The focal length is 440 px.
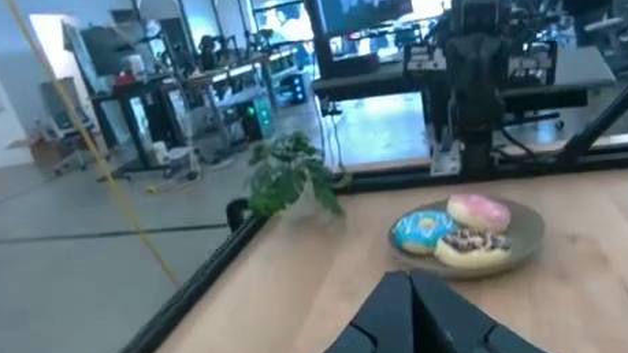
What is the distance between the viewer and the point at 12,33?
16.471ft

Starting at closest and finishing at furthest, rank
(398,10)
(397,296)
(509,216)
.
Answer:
(397,296), (509,216), (398,10)

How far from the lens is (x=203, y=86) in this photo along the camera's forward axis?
4.53 meters

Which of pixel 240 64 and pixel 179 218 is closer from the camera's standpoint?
pixel 179 218

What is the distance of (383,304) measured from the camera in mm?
80

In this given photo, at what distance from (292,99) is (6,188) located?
313.2 cm

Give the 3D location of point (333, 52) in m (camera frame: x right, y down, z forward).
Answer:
(0.056, -0.340, 1.246)

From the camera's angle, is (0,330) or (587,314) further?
(0,330)

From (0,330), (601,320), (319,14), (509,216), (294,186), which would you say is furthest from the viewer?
(0,330)

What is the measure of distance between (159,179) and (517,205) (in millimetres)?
4183

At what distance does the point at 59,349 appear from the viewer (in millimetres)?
2059

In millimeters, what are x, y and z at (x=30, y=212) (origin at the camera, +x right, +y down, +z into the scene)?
(-2495, 332, 4177)

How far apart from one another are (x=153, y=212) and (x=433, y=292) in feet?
11.97

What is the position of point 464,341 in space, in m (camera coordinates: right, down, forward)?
(0.023, 0.025, 0.064)

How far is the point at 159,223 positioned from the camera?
326.2 cm

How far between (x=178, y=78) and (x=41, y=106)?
6.289 feet

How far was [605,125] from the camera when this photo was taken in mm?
629

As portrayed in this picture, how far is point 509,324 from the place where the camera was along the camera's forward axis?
0.39m

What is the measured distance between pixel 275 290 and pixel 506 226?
0.995ft

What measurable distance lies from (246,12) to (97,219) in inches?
105.65

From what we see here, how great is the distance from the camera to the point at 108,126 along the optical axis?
4.58 metres

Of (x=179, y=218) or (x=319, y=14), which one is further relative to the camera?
(x=179, y=218)

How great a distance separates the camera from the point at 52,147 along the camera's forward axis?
5.35m
